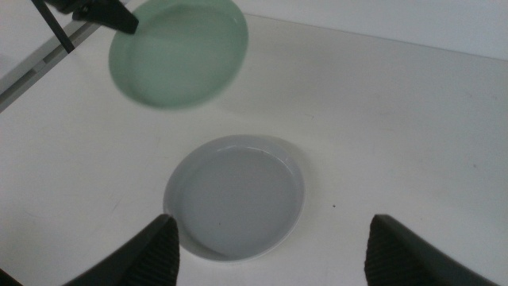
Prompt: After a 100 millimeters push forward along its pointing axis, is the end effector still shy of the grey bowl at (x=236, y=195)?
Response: Yes.

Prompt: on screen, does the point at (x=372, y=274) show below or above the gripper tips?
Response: Below.

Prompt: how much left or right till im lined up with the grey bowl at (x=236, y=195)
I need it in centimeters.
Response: 2.9 centimeters left.

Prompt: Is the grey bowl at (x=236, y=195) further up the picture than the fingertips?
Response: Yes.

